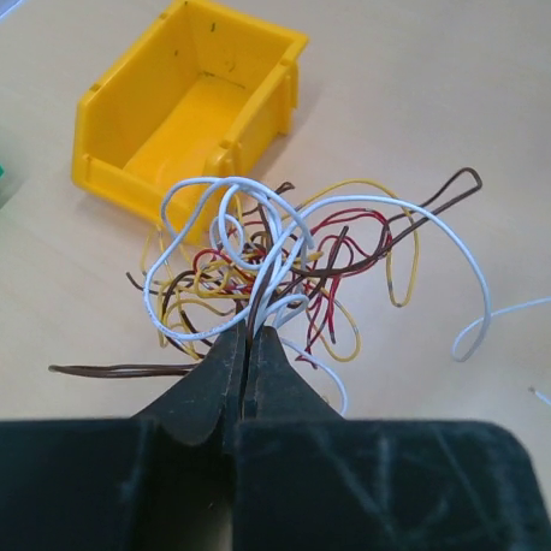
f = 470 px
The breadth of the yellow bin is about 5 inches.
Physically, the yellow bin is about 7 inches in length.
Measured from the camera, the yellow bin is 17 inches away.
